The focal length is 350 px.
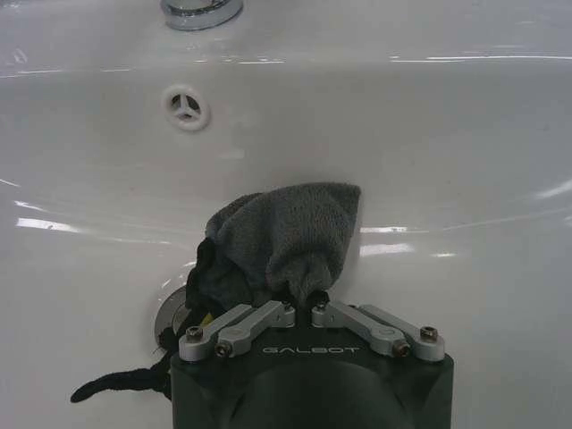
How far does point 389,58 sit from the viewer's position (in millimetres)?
163

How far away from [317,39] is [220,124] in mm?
69

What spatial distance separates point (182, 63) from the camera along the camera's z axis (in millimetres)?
183

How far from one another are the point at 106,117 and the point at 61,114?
0.098 feet

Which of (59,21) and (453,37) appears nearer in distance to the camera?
(453,37)

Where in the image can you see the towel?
[283,240]

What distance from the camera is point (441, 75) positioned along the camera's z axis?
6.24 inches

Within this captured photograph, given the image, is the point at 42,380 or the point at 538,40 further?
the point at 42,380

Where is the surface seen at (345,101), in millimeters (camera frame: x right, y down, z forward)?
(33, -58, 174)

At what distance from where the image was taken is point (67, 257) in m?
0.27

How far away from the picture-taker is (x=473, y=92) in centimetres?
16.2

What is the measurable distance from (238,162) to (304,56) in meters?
0.07

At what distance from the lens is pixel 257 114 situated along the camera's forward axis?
0.19m

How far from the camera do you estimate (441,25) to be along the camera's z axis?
0.17 m

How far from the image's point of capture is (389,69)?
0.16 metres

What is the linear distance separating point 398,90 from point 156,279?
199 mm

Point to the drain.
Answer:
(172,313)

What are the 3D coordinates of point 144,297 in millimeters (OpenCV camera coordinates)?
(-97, 58, 245)
